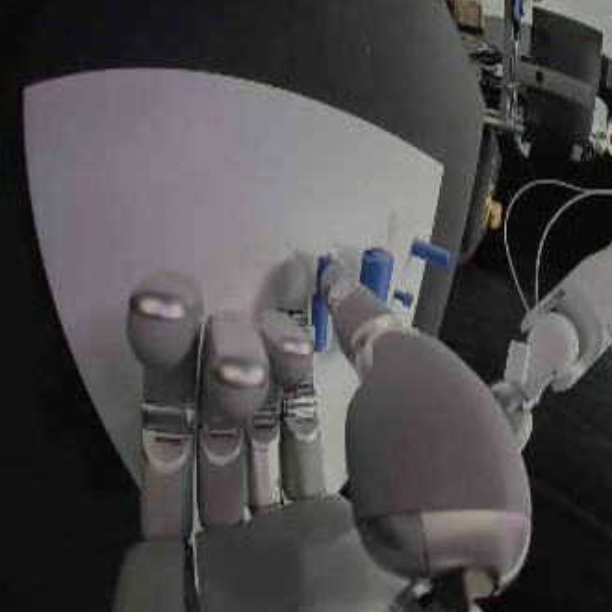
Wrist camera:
Operator: Depth to the spot at (x=216, y=232), please. In cm, please.
Robot: roughly 10 cm
Operator: Tell me if the spot at (x=130, y=444) is farther away than the spot at (x=306, y=280). (yes/no)
Robot: no
Operator: What's the distance from my viewpoint to the cylinder at pixel (x=377, y=267) (cm)?
Robot: roughly 15 cm
